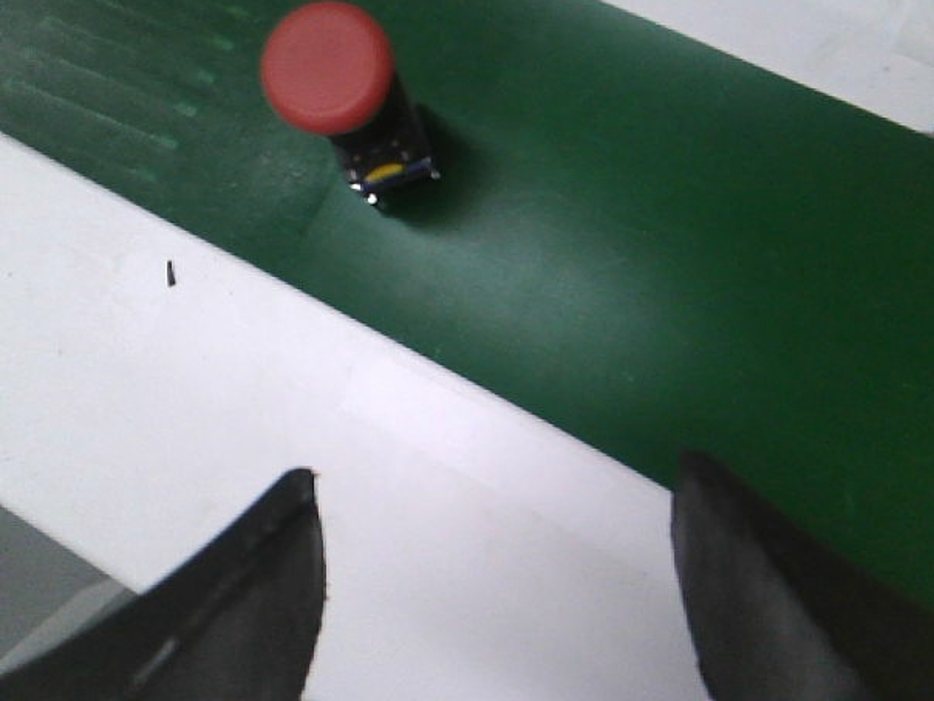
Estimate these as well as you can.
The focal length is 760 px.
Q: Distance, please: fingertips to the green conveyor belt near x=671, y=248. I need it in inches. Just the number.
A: 6.9
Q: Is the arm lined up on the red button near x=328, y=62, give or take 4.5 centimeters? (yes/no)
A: No
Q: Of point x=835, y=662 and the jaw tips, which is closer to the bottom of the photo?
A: Point x=835, y=662
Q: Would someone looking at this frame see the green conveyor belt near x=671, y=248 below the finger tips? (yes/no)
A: No
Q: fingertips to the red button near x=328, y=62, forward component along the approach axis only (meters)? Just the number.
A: 0.119
